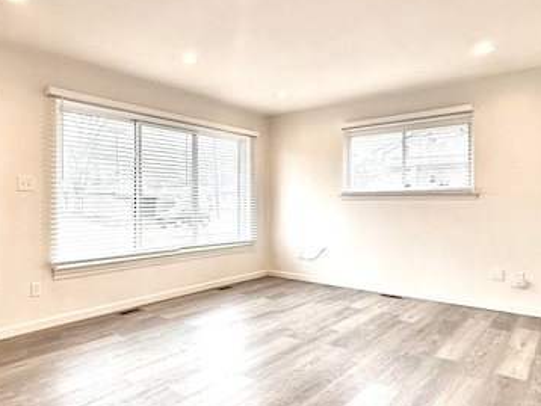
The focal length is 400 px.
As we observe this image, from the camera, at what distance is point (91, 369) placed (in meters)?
2.51

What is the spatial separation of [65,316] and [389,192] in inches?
144

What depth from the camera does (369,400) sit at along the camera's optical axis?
2.27 meters

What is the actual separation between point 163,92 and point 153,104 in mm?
213

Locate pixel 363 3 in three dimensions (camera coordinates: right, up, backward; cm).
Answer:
(57, 127, -257)

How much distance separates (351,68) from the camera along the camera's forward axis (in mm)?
3833

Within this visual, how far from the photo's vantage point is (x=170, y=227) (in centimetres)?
434

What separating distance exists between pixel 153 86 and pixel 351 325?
10.1 ft

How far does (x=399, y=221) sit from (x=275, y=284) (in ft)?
5.64

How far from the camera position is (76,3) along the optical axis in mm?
2392

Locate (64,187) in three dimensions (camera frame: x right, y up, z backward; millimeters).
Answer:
(-1859, 137, -3371)

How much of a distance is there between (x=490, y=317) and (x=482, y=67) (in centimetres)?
235

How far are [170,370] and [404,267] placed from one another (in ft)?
10.1

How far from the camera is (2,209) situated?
298cm

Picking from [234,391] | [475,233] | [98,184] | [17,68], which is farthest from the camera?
[475,233]

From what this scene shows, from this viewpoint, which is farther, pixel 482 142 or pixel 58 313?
pixel 482 142

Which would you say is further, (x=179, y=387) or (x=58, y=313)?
(x=58, y=313)

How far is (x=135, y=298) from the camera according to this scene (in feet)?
13.0

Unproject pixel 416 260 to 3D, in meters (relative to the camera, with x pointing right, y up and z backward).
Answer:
(1.60, -0.64, -4.63)

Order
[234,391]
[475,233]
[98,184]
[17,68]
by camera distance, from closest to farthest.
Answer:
[234,391]
[17,68]
[98,184]
[475,233]

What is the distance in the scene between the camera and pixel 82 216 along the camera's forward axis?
3.50 metres

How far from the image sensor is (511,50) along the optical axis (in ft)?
11.5

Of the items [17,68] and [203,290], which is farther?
[203,290]
